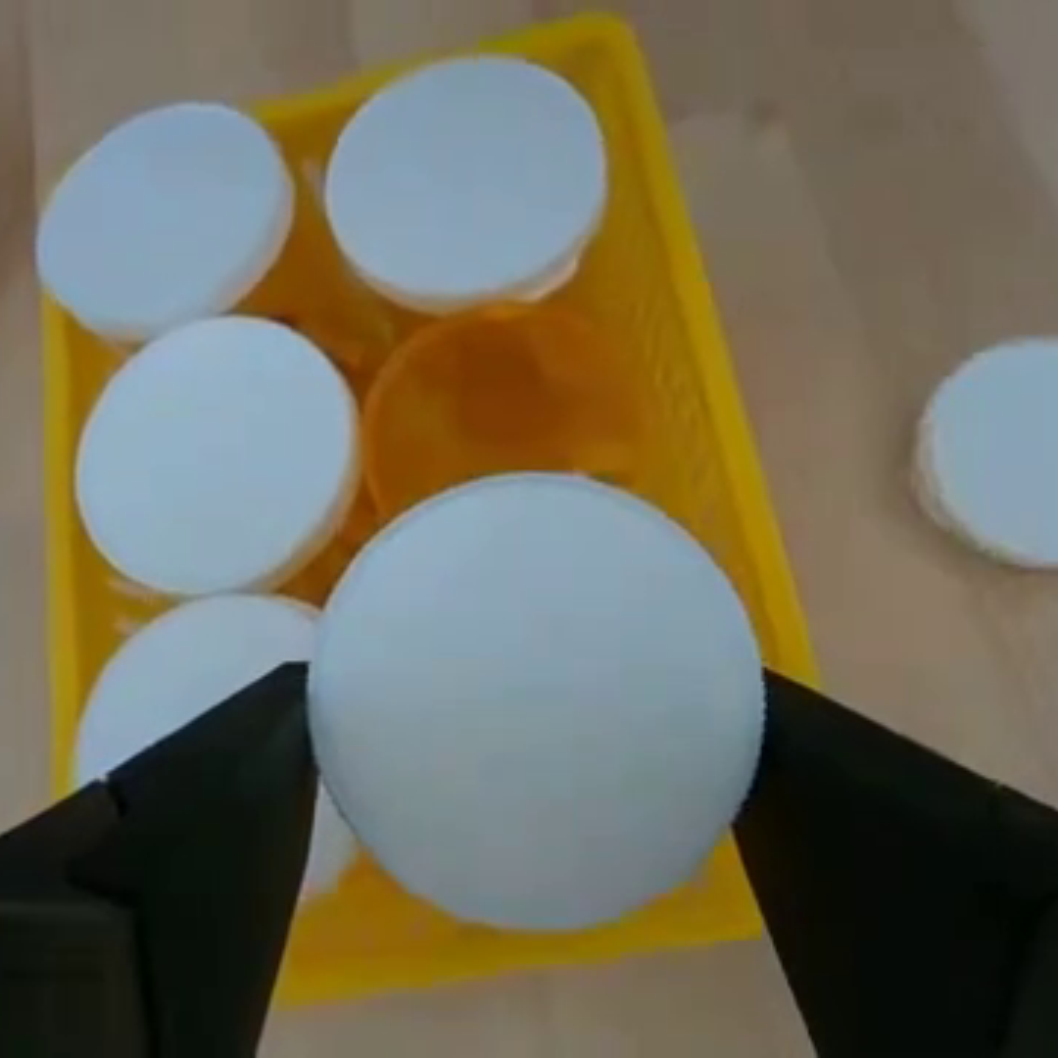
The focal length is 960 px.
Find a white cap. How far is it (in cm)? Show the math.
Pixel: (533, 677)
Edge pixels: (536, 474), (536, 927)
Apparent size = 927 - 474 = 453 px
Real size ~ 4.2 cm
Depth = focal length * real size / apparent size = 960 * 4.2 / 453 = 8.9 cm
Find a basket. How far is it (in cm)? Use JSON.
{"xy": [368, 941], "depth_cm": 13.0}
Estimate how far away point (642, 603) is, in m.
0.089
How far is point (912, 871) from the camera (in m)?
0.071
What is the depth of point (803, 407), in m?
0.189
